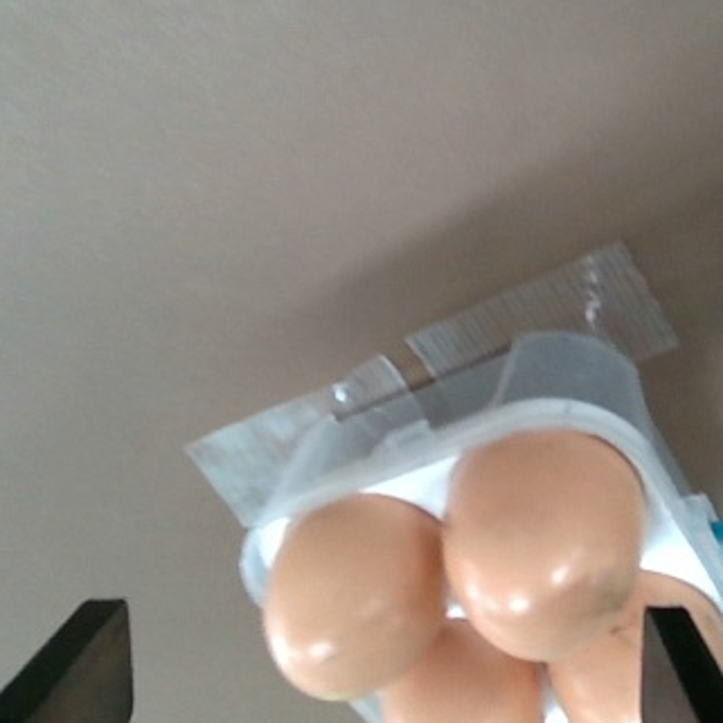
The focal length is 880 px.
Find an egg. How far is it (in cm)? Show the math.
Pixel: (352, 609)
Edge pixels: (354, 496), (354, 697)
Span in the image = 697 − 496 = 201 px
Actual span ≈ 4.2 cm
Depth = focal length × actual span ÷ span in the image = 880 × 4.2 ÷ 201 = 18.4 cm
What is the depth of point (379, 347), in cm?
21.4
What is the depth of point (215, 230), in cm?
20.5
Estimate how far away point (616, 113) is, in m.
0.177
